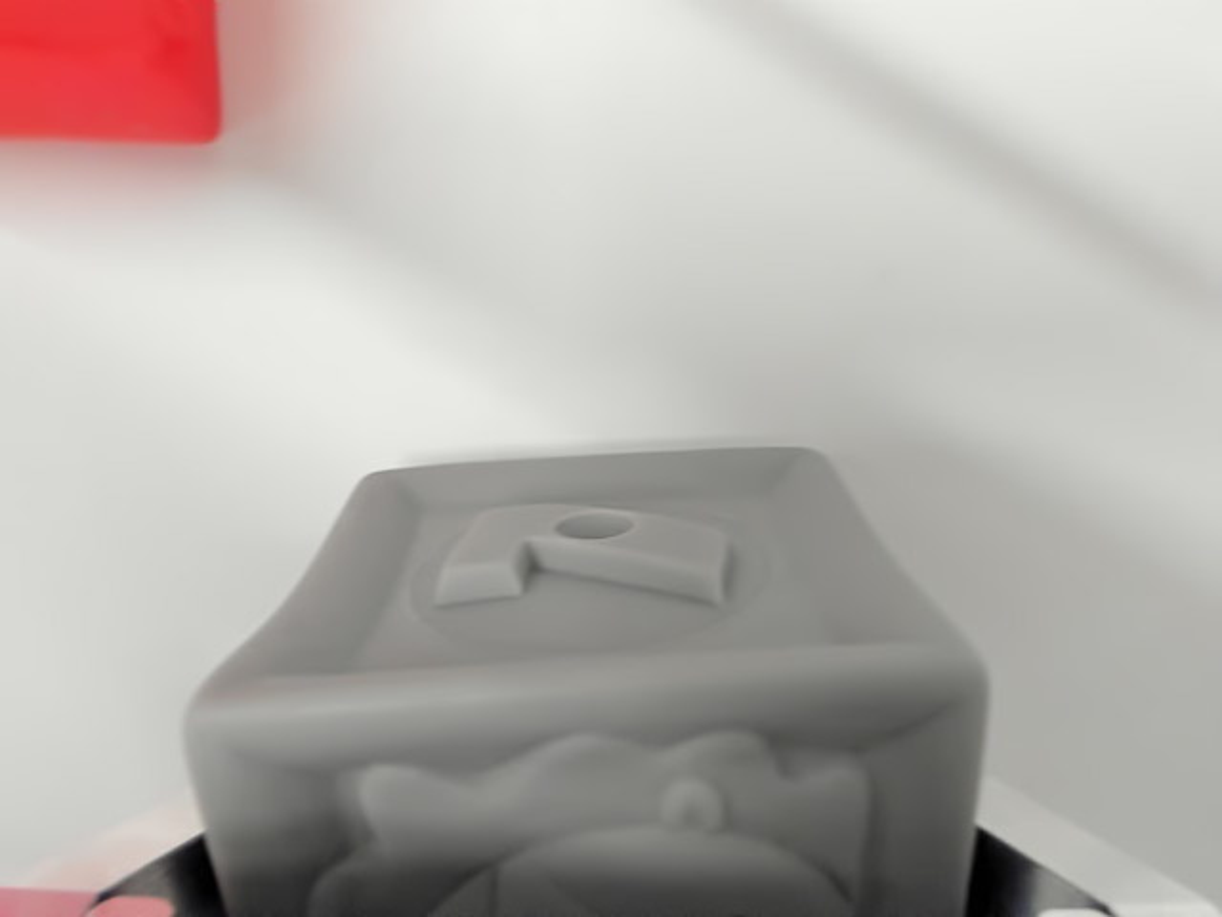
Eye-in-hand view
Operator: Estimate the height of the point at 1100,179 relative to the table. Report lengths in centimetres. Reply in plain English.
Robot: Its height is 0.0 centimetres.
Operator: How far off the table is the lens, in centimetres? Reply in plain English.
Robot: It's 11.8 centimetres up.
